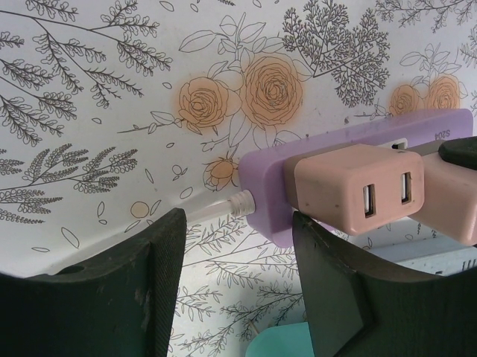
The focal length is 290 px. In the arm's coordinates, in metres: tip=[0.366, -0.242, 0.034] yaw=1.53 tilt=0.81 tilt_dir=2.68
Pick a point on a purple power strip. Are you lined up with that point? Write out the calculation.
Purple power strip: pixel (270, 194)
Going straight down, the gripper lands at: (231, 211)
Gap right in the image ≈ 0.013 m
Gap up in the image ≈ 0.012 m
Image right, in the arm's axes = (cos(yaw), sin(yaw)) = (cos(1.53), sin(1.53)) = (0.041, 0.999)
Image up, in the arm's axes = (-sin(yaw), cos(yaw)) = (-0.999, 0.041)
Move = gap right × image right + gap up × image up = 0.013 × (0.041, 0.999) + 0.012 × (-0.999, 0.041) = (-0.011, 0.013) m
Target = tip + move = (0.366, -0.242) + (-0.011, 0.013) = (0.355, -0.229) m
Length of the move = √((-0.011)² + 0.013²) = 0.017 m
Lined up (within 0.02 m)? 0.017 < 0.02, so yes
